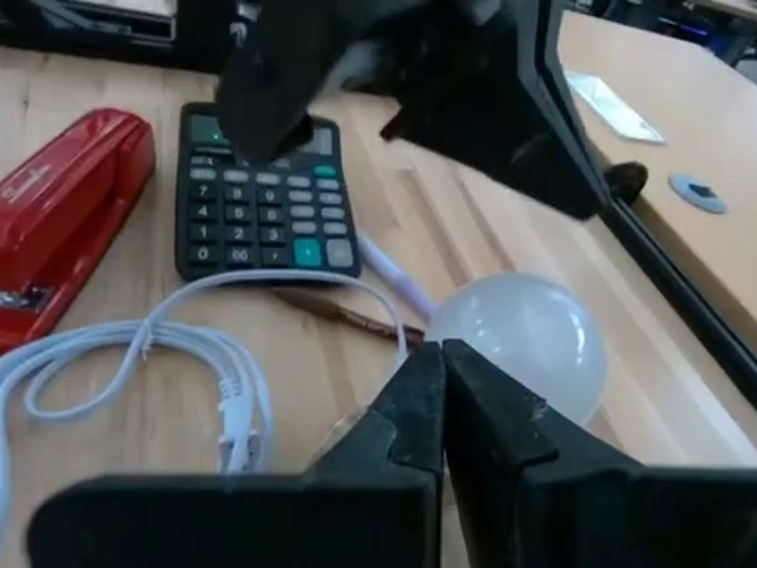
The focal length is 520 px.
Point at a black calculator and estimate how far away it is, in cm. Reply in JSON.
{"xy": [264, 218], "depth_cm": 34.3}
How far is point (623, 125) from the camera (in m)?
0.699
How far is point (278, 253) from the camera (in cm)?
33.1
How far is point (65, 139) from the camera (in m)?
0.291
